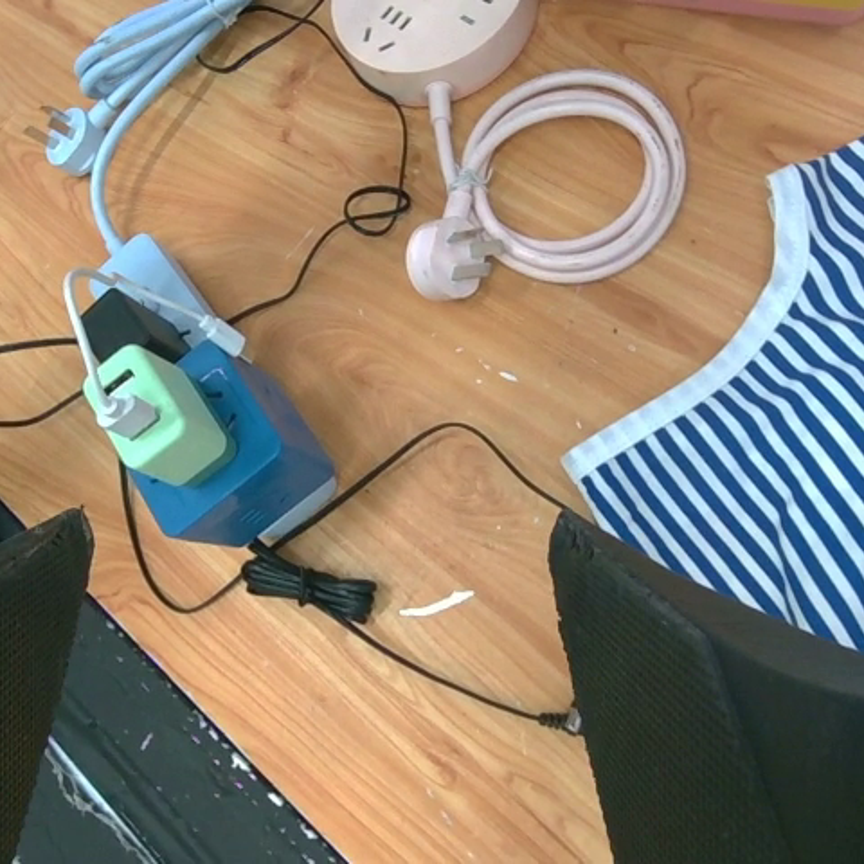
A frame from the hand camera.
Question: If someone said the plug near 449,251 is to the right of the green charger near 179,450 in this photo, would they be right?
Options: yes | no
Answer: yes

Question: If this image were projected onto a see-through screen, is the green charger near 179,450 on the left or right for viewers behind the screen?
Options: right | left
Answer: right

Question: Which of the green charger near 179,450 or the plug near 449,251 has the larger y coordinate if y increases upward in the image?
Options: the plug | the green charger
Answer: the plug

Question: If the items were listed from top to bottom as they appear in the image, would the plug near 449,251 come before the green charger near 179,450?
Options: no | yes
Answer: yes

